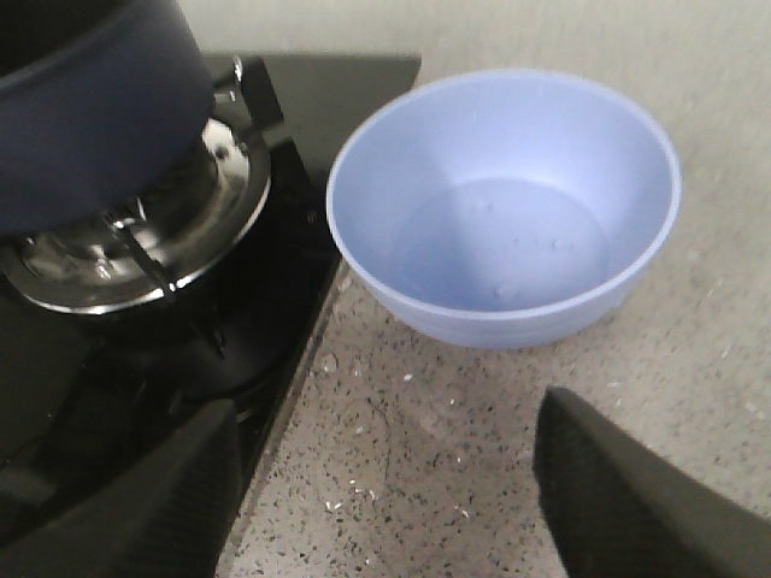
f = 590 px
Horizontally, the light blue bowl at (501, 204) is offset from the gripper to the right.
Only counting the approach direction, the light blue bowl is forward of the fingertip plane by 22 centimetres.
